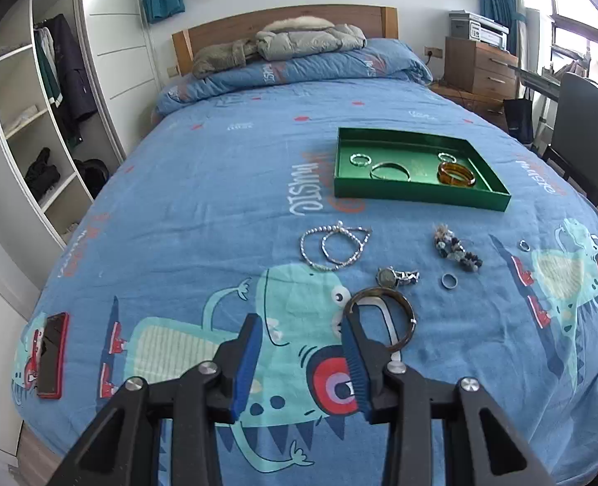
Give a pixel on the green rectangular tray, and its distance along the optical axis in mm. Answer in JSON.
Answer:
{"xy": [422, 191], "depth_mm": 338}

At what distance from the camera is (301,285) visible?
28.1cm

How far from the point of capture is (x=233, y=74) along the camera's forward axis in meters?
1.081

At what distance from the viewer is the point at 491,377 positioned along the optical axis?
174 mm

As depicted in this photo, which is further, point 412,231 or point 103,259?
point 103,259

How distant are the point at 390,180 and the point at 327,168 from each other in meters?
0.138

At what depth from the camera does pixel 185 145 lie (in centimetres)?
65.9

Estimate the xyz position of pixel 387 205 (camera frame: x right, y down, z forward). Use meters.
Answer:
(0.129, -0.055, 0.351)

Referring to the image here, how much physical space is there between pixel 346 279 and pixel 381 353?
197 millimetres

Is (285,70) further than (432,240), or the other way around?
(285,70)

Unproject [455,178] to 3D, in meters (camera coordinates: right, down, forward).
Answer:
(0.265, -0.112, 0.364)

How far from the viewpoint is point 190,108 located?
3.530 feet

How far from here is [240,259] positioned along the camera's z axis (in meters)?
0.316

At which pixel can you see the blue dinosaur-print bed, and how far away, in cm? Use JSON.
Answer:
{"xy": [223, 189], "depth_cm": 43.5}

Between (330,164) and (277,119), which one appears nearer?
(330,164)

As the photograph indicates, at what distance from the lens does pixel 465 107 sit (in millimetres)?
1334

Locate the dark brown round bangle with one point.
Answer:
(393, 309)

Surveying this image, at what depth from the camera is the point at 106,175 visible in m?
1.151

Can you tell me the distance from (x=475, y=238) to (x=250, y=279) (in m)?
0.306

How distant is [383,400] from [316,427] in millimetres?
162
